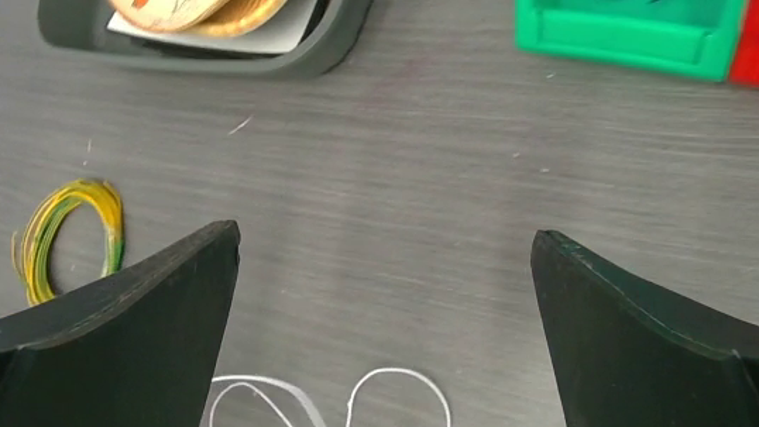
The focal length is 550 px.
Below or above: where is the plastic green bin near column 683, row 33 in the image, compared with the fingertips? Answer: The plastic green bin near column 683, row 33 appears above the fingertips in the image.
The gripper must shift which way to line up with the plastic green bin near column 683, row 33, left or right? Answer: It's right for the plastic green bin near column 683, row 33.
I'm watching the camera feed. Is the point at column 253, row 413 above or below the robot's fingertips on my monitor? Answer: The point at column 253, row 413 appears below the robot's fingertips in the photo.
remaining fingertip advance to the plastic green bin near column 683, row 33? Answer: 167mm from the fingertips.
